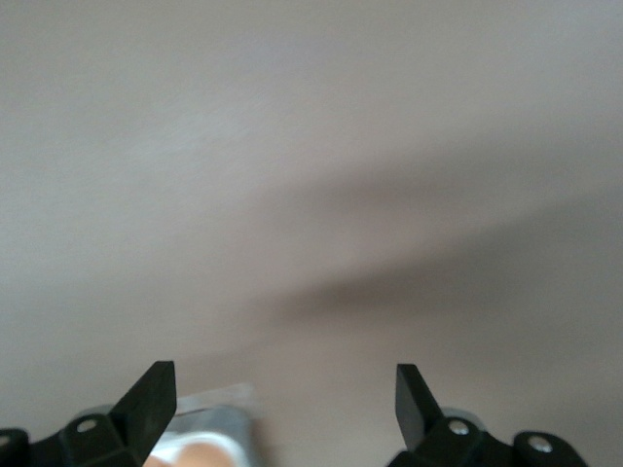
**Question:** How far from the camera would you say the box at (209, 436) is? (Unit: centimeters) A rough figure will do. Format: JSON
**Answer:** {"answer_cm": 25}

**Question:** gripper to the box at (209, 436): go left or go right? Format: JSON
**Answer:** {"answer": "left"}

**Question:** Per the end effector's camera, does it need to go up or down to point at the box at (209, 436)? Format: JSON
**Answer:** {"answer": "down"}

